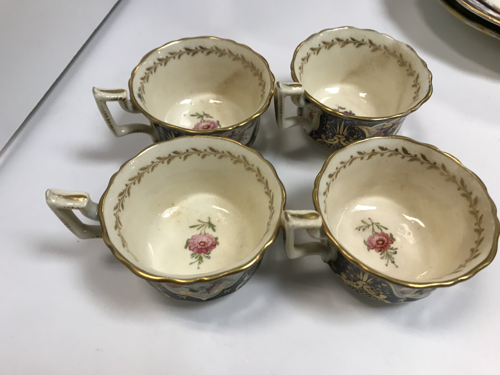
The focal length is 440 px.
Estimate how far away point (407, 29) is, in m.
0.335
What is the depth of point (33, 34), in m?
0.265
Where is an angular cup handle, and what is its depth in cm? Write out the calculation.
Pixel: (125, 106)
Opposite edges: (93, 87), (153, 141)
Apparent span = √((153 - 93)² + (141 - 87)²) = 81 px
True span ≈ 4.4 cm
Depth = focal length · true span / apparent span = 440 · 4.4 / 81 = 23.9 cm
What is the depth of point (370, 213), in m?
0.236
